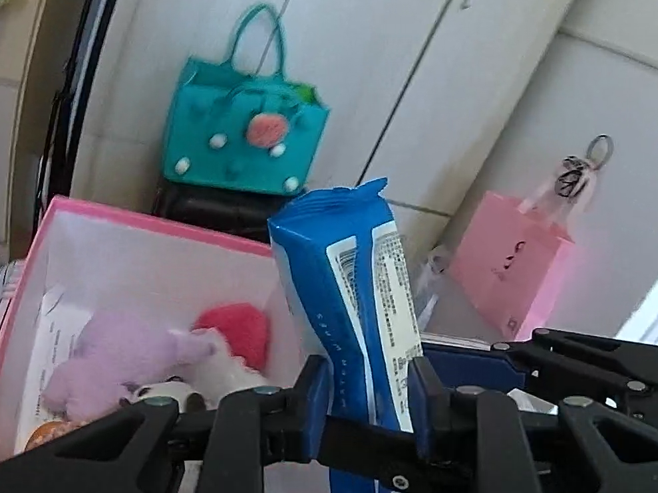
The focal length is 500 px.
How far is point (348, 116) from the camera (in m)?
1.141
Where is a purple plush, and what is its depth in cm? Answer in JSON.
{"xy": [117, 355], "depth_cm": 29.4}
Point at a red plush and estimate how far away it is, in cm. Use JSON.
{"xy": [236, 324], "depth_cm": 39.8}
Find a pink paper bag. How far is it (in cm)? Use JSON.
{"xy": [508, 268], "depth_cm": 112.8}
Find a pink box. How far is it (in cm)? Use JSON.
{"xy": [29, 268], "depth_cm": 25.8}
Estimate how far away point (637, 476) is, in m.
0.061
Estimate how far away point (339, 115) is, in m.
1.130
